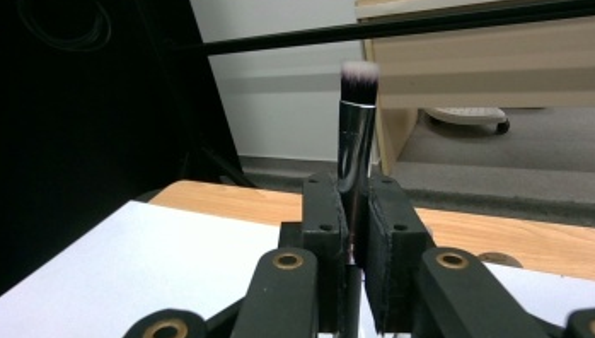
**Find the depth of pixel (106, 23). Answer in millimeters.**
Around 1379 mm.

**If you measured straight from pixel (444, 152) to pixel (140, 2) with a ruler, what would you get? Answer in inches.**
54.5 in or so.

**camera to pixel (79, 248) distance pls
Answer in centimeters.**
Looks like 53.9 cm.

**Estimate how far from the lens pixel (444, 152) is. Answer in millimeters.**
I'd say 1691 mm.

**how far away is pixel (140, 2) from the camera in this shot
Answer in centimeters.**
Pixel (140, 2) sits about 136.3 cm away.

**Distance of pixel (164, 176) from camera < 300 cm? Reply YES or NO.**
YES

